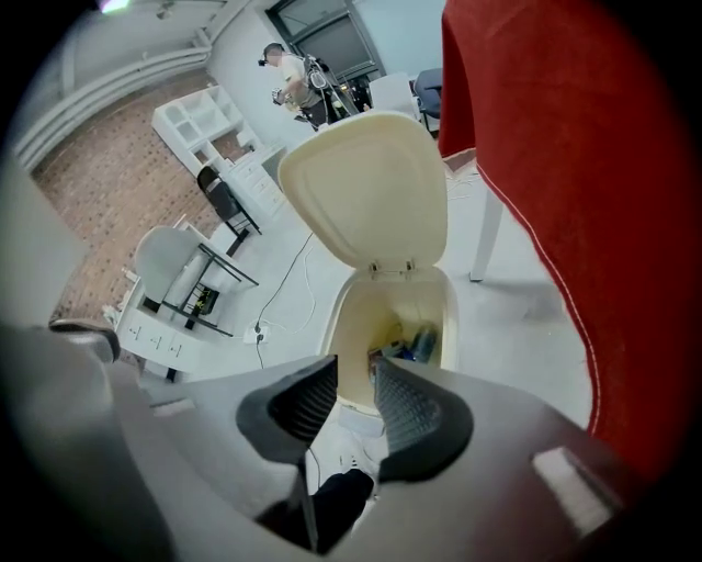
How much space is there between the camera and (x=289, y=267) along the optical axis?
1.136m

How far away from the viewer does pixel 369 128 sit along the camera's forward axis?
10.1 centimetres

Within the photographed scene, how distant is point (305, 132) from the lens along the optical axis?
1.785 meters

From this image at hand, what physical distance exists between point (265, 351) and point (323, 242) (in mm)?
846

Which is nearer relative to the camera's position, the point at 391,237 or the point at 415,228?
the point at 415,228

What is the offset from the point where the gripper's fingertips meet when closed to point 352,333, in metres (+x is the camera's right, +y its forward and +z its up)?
(0.003, 0.235, -0.071)

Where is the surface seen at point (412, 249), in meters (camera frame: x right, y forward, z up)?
(0.083, 0.225, 0.036)

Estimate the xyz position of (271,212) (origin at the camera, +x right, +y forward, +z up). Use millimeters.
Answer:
(-944, 1707, 715)

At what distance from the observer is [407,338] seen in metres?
0.502

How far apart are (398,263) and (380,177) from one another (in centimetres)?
15.7

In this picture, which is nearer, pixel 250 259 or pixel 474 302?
pixel 474 302

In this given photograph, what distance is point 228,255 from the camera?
5.847 ft

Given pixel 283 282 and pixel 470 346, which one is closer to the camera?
pixel 470 346

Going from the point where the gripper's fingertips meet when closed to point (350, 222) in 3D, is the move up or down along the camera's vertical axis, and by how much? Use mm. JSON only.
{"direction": "up", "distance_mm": 119}

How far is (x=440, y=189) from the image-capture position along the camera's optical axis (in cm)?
13.1

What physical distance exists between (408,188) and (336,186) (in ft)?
0.234

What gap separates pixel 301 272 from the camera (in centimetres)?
104.2

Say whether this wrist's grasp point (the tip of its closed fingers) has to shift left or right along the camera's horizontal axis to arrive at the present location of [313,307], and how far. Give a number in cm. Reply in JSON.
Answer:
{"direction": "left", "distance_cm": 20.8}

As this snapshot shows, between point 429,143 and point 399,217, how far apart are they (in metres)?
0.086

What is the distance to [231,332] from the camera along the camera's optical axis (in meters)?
1.010

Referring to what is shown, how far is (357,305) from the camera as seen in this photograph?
34.0 centimetres

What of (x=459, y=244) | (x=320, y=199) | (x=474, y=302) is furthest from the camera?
(x=459, y=244)

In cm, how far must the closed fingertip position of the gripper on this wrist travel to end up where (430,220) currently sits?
15.8

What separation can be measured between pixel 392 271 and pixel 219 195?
2.078 metres

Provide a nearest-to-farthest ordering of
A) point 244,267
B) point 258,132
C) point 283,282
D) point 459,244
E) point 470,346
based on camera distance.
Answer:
point 470,346
point 459,244
point 283,282
point 244,267
point 258,132

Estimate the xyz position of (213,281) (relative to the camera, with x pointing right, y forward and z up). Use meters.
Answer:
(-1.362, 1.316, -0.062)

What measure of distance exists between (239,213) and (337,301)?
197.9 cm
